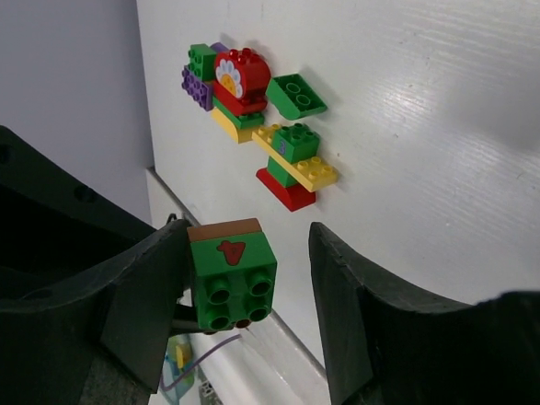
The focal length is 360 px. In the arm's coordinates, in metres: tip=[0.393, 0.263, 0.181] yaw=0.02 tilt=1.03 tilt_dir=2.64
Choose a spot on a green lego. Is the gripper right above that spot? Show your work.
Green lego: pixel (291, 94)
Where the gripper would land: (249, 226)
Error right in the picture ~ -0.145 m, ignoring height (the point only appears right of the landing spot because of the viewpoint)
Error up in the picture ~ 0.017 m
Picture right, in the arm's axes = (cos(yaw), sin(yaw)) = (cos(0.02), sin(0.02)) = (1.000, 0.020)
Picture up, in the arm's axes = (-sin(yaw), cos(yaw)) = (-0.020, 1.000)
Move = error right * picture right + error up * picture up = -0.145 * (1.000, 0.020) + 0.017 * (-0.020, 1.000) = (-0.145, 0.014) m
New position = tip + move = (0.393, 0.263) + (-0.145, 0.014) = (0.248, 0.277) m
Length of the move = sqrt((-0.145)**2 + 0.014**2) = 0.146 m
Lined up (within 0.02 m)? 0.146 >= 0.02, so no
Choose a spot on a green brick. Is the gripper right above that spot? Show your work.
Green brick: pixel (231, 294)
Where the gripper would land: (249, 226)
Error right in the picture ~ 0.014 m, ignoring height (the point only appears left of the landing spot because of the viewpoint)
Error up in the picture ~ -0.017 m
Picture right, in the arm's axes = (cos(yaw), sin(yaw)) = (cos(0.02), sin(0.02)) = (1.000, 0.020)
Picture up, in the arm's axes = (-sin(yaw), cos(yaw)) = (-0.020, 1.000)
Move = error right * picture right + error up * picture up = 0.014 * (1.000, 0.020) + (-0.017) * (-0.020, 1.000) = (0.014, -0.017) m
New position = tip + move = (0.393, 0.263) + (0.014, -0.017) = (0.407, 0.246) m
Length of the move = sqrt(0.014**2 + (-0.017)**2) = 0.022 m
Lined up (within 0.02 m)? 0.022 >= 0.02, so no
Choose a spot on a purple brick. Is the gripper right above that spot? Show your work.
Purple brick: pixel (201, 91)
Where the gripper would land: (249, 226)
Error right in the picture ~ -0.285 m
Error up in the picture ~ 0.000 m
Picture right, in the arm's axes = (cos(yaw), sin(yaw)) = (cos(0.02), sin(0.02)) = (1.000, 0.020)
Picture up, in the arm's axes = (-sin(yaw), cos(yaw)) = (-0.020, 1.000)
Move = error right * picture right + error up * picture up = -0.285 * (1.000, 0.020) + 0.000 * (-0.020, 1.000) = (-0.285, -0.006) m
New position = tip + move = (0.393, 0.263) + (-0.285, -0.006) = (0.108, 0.257) m
Length of the move = sqrt((-0.285)**2 + (-0.006)**2) = 0.285 m
Lined up (within 0.02 m)? 0.285 >= 0.02, so no
